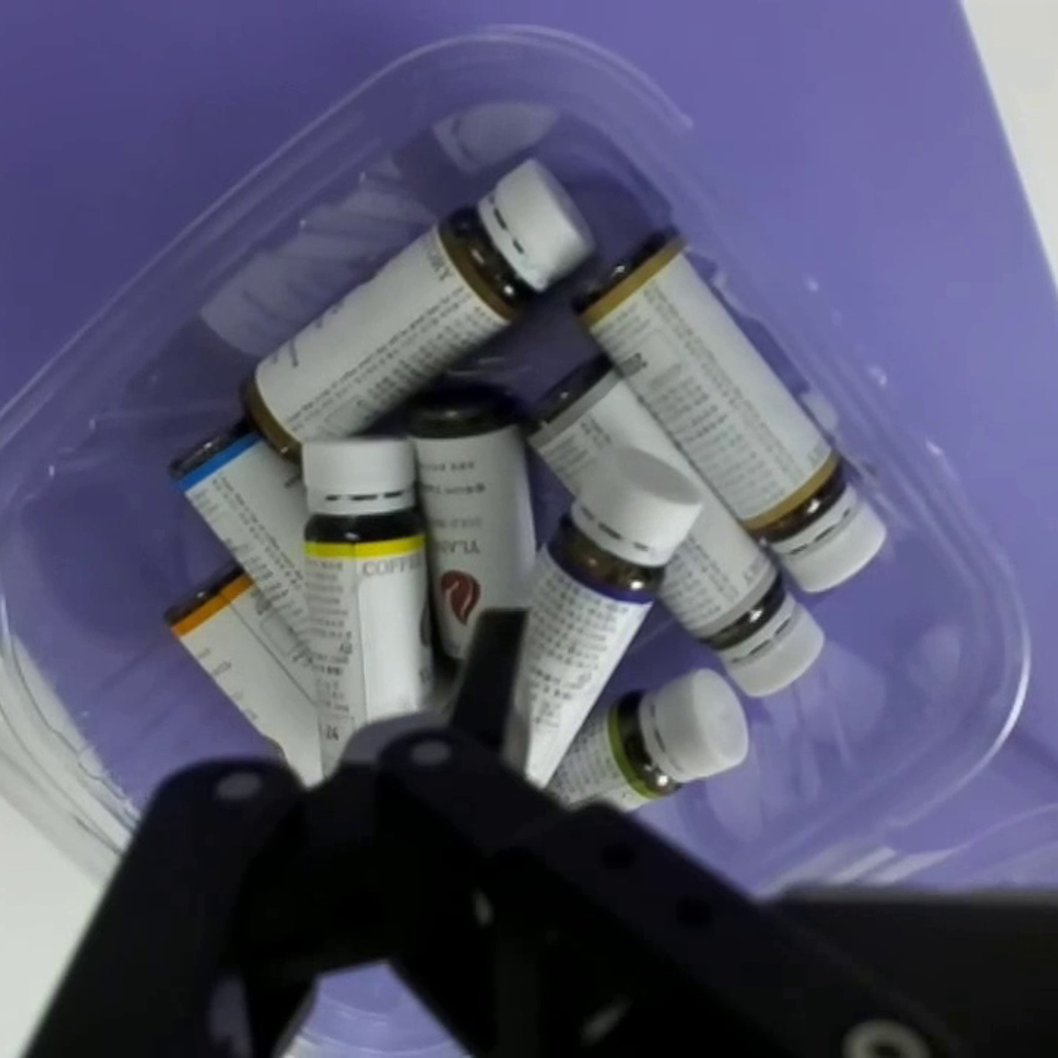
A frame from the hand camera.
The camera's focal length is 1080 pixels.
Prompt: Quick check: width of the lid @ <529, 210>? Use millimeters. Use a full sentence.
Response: The true width of the lid @ <529, 210> is 21 millimeters.

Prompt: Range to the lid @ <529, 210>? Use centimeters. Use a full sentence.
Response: The distance from the camera to the lid @ <529, 210> is 20.0 centimeters.

